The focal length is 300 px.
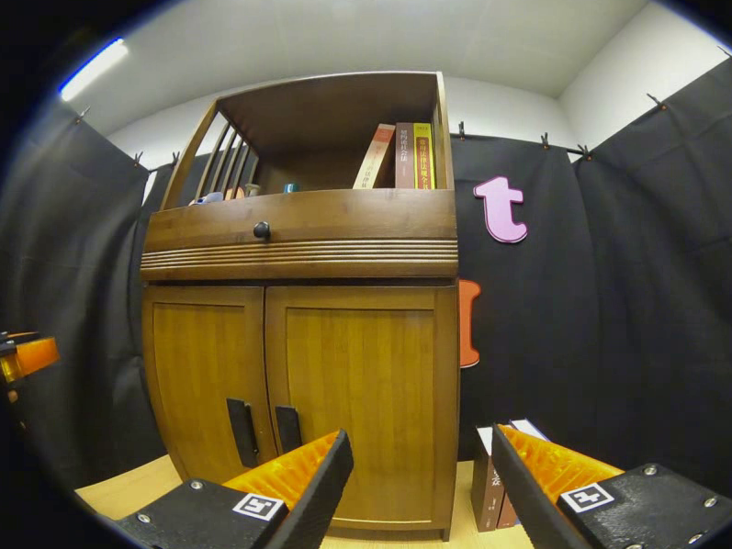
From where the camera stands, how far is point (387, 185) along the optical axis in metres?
0.656

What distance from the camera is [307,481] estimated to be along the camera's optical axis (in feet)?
0.302

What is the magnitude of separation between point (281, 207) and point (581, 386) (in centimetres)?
110.3

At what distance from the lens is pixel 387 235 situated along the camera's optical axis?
16.69 inches

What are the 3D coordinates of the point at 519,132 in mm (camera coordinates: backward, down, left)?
(-1599, -1140, -997)

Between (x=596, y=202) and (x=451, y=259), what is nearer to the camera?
(x=451, y=259)

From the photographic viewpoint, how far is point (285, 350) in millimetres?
420

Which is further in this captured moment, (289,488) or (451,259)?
(451,259)

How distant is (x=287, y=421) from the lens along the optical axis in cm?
37.6

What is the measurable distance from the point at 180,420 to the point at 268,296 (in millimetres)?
345

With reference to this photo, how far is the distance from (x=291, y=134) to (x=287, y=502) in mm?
993

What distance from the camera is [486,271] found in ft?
3.036

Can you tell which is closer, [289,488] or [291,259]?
[289,488]

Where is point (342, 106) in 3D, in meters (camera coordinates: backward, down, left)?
(-0.697, -0.530, 0.085)

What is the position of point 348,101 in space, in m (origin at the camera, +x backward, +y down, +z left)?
(-0.672, -0.534, 0.067)

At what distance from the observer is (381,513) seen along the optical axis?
353 mm

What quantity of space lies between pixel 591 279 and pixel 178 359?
123.6 centimetres

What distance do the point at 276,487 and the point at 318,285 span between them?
1.192 feet

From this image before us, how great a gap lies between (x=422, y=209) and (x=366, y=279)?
5.76 inches

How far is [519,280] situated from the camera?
2.948 feet

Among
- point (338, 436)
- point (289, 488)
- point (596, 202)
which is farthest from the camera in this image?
point (596, 202)

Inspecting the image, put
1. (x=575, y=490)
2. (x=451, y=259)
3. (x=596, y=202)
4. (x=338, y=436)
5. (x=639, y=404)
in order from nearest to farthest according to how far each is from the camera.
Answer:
(x=575, y=490) → (x=338, y=436) → (x=451, y=259) → (x=639, y=404) → (x=596, y=202)

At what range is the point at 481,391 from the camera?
2.756ft
